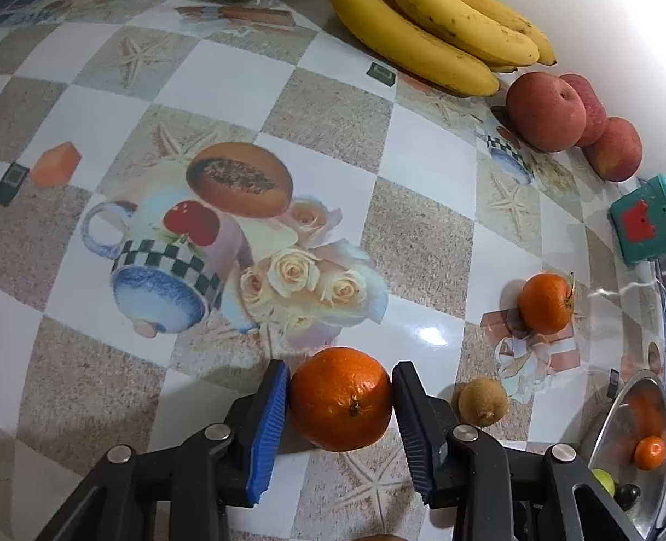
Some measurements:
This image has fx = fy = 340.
Question: Estimate the real-world distance between the patterned tabletop at pixel (166, 114) and the large orange at pixel (339, 399).
Answer: 15.9 cm

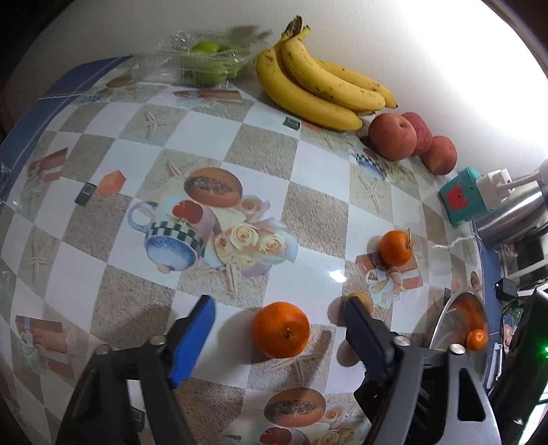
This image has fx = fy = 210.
Question: Estimate the real-world distance between the dimpled tangerine at pixel (281, 329) and the point at (258, 99).
Answer: 26.8 cm

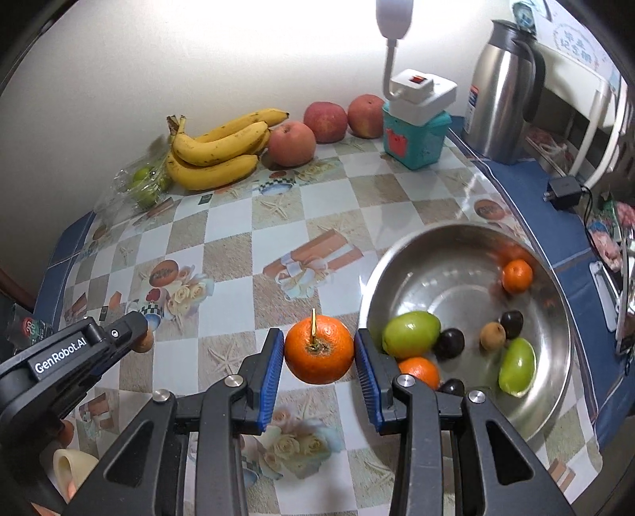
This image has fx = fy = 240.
Question: Estimate the real-world distance between the point at (359, 113) and the white lamp at pixel (423, 103).
Answer: 14.5 cm

